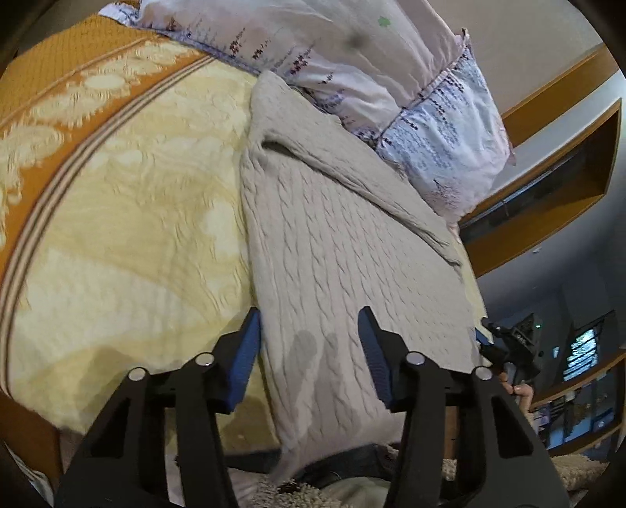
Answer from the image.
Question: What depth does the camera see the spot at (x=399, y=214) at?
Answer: Approximately 32.7 cm.

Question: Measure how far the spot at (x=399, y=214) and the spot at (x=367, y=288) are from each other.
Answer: Approximately 17.5 cm.

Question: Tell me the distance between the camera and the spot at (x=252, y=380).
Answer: Approximately 10.6 cm.

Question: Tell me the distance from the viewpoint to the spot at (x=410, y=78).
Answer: Approximately 34.1 cm.

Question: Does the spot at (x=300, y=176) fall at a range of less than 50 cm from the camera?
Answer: Yes.

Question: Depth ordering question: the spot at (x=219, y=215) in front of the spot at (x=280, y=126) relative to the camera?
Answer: Yes.

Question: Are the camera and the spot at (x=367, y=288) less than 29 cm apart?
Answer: Yes.

